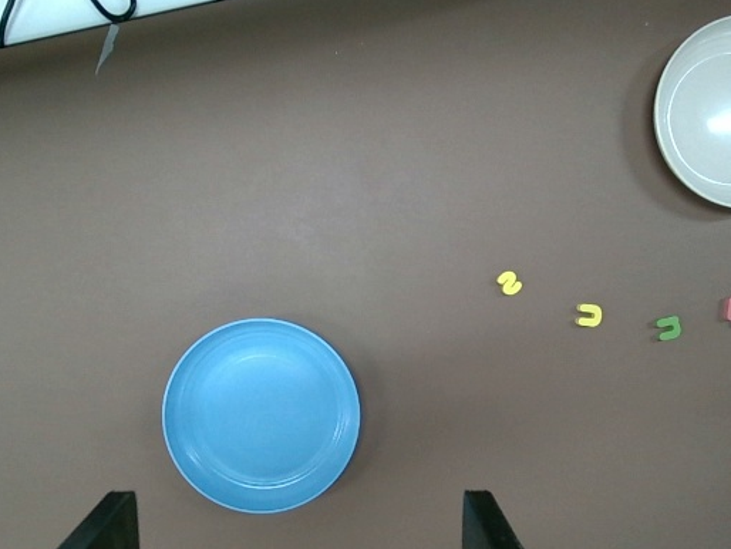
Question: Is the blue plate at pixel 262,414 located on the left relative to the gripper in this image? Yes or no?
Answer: yes

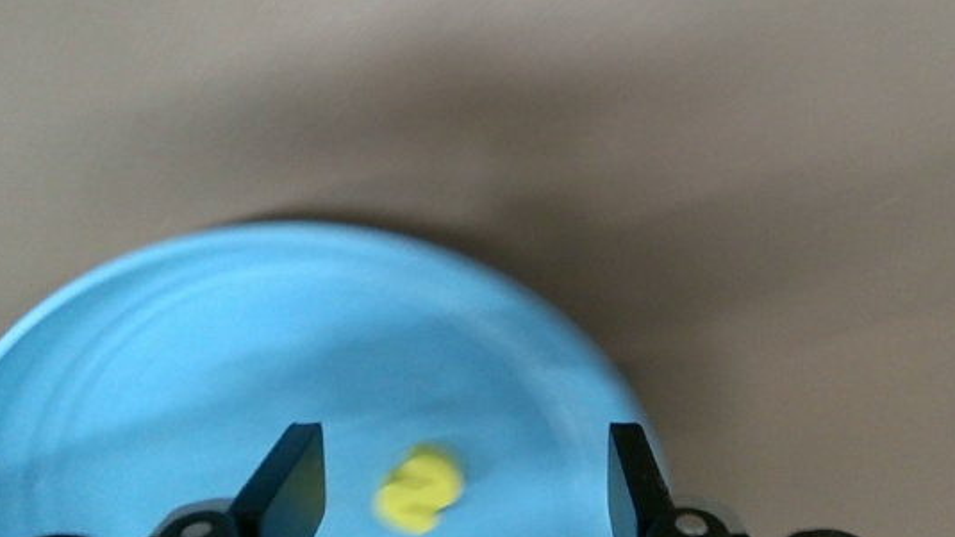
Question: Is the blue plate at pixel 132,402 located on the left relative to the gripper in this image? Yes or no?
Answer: yes

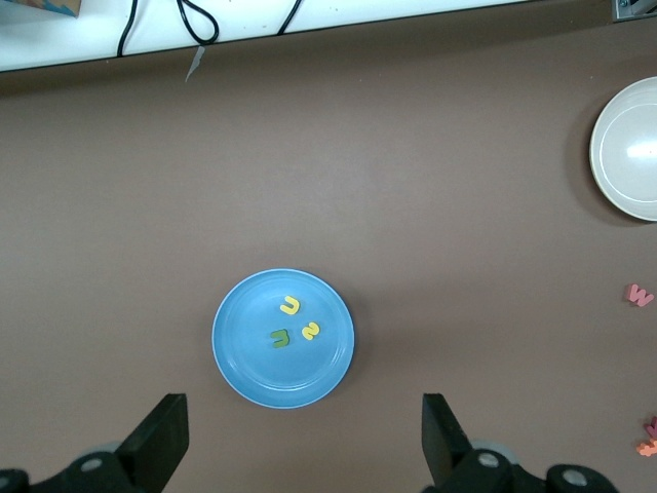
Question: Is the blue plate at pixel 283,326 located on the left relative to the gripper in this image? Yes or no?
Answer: yes

